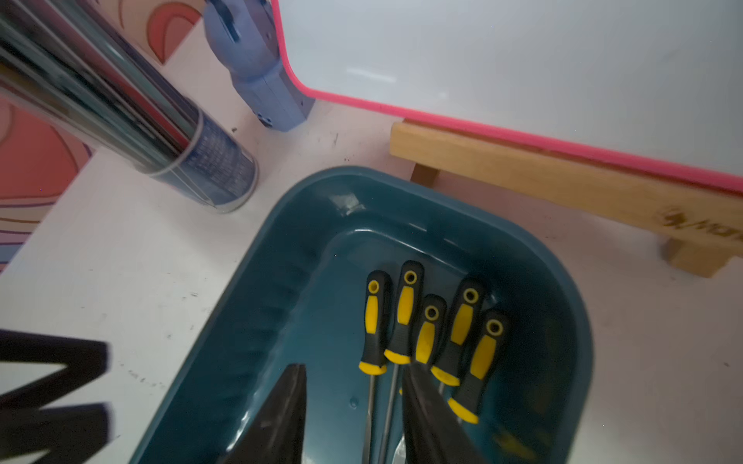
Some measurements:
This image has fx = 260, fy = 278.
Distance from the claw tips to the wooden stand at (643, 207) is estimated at 14.5 cm.
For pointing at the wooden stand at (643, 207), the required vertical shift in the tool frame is up.
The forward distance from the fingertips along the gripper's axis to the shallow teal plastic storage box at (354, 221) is 12.5 cm.
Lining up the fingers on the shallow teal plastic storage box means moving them 0.7 cm left and 0.3 cm up.
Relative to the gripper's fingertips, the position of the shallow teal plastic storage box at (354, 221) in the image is higher.
